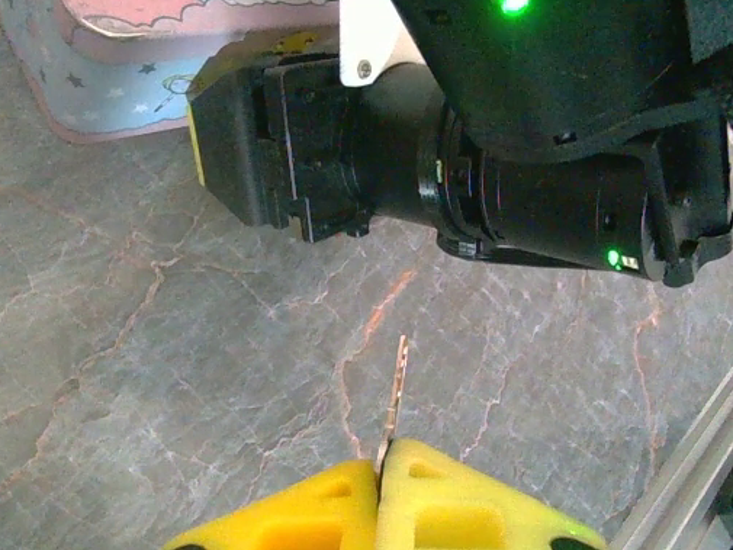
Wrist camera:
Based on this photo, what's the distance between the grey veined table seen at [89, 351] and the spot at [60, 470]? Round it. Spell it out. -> four centimetres
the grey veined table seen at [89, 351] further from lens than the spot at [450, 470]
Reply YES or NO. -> YES
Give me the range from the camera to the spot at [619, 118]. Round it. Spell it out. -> eleven centimetres
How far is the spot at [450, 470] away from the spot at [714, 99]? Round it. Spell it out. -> eight centimetres
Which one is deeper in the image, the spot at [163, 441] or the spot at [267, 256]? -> the spot at [267, 256]
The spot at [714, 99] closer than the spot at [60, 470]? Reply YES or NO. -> YES
